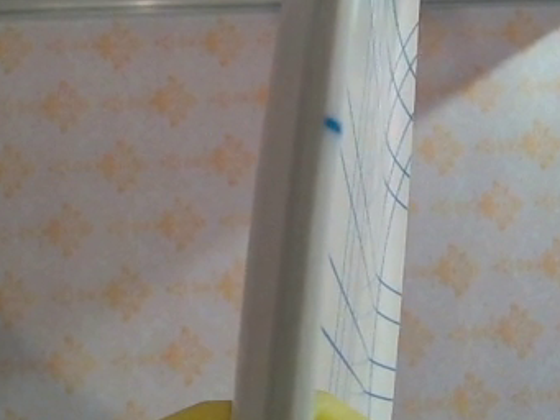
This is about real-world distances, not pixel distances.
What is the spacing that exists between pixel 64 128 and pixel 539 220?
21.83 inches

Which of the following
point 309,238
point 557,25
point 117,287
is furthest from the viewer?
point 557,25

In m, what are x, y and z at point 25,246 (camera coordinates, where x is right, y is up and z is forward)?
(-0.277, -0.040, 0.690)

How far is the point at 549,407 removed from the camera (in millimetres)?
725

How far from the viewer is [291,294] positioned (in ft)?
0.22

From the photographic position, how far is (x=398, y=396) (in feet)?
2.34

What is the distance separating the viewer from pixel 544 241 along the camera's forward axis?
2.484ft

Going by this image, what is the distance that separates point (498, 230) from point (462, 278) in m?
0.07

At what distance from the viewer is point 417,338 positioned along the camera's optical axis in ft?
2.38

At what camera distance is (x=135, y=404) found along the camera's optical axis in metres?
0.68

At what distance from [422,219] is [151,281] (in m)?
0.31

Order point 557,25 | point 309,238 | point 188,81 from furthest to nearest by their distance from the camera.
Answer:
1. point 557,25
2. point 188,81
3. point 309,238

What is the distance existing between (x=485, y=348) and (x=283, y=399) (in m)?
0.71

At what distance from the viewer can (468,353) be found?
2.386 feet

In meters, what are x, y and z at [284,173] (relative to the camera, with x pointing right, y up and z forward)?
(0.000, 0.004, 0.070)

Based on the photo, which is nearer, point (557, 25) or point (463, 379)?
point (463, 379)

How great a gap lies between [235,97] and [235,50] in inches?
2.32

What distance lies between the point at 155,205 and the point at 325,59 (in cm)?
66.1

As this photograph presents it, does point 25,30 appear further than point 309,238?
Yes

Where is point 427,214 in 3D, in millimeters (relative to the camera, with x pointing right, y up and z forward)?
(169, -4, 750)

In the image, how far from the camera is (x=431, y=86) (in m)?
0.78

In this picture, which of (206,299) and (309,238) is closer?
(309,238)

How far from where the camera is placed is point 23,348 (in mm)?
674
